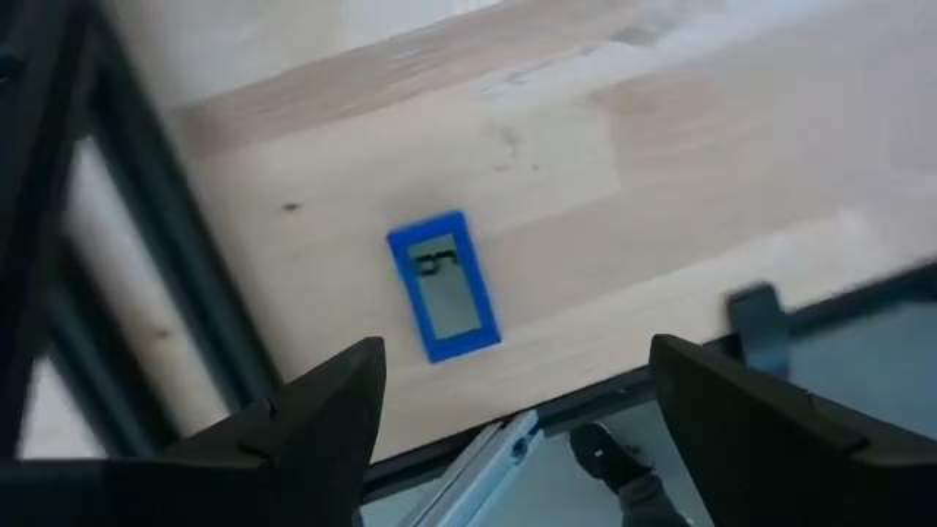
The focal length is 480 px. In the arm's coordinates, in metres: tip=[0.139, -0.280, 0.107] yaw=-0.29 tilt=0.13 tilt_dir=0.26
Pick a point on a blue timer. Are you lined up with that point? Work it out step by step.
Blue timer: at (431, 243)
Where the gripper would land: (471, 247)
Gap right in the picture: about -0.018 m
Gap up in the picture: about 0.002 m
Picture right, in the arm's axes = (cos(yaw), sin(yaw)) = (cos(-0.29), sin(-0.29)) = (0.958, -0.286)
Picture up, in the arm's axes = (-sin(yaw), cos(yaw)) = (0.286, 0.958)
Move = gap right * picture right + gap up * picture up = -0.018 * (0.958, -0.286) + 0.002 * (0.286, 0.958) = (-0.017, 0.007) m
New position = tip + move = (0.139, -0.280) + (-0.017, 0.007) = (0.122, -0.273) m
Distance to move = sqrt((-0.017)^2 + 0.007^2) = 0.018 m
Lined up (within 0.02 m)? 0.018 < 0.02, so yes
